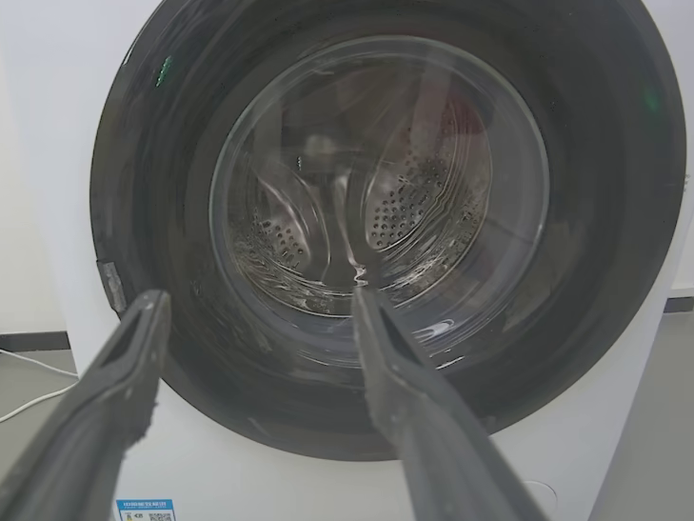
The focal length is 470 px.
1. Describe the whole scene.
A white front-loading machine with a dark-rimmed, see-through round door fills most of the view, and its perforated metal drum shows through the glass. Two grey gripper fingers reach in from the bottom edge. Grey floor and pale walls show at the sides, with white cables on the floor at the left.
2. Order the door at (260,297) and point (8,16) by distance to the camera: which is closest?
point (8,16)
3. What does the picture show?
A gripper's two grey fingers point toward the closed round door of a white front-loading washing machine.
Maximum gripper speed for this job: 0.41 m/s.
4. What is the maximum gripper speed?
0.41 m/s
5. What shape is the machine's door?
Round
